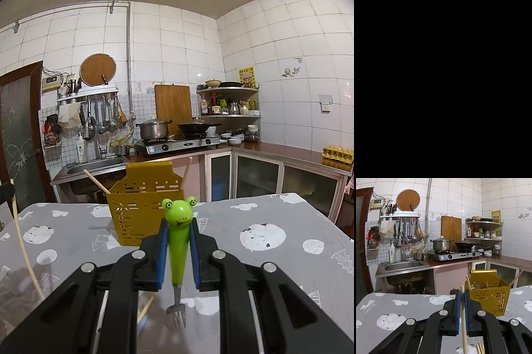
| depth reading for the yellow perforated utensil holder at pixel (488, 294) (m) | 0.3 |
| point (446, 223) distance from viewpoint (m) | 1.7 |
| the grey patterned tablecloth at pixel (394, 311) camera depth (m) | 0.4 |
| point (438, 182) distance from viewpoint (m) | 1.5 |
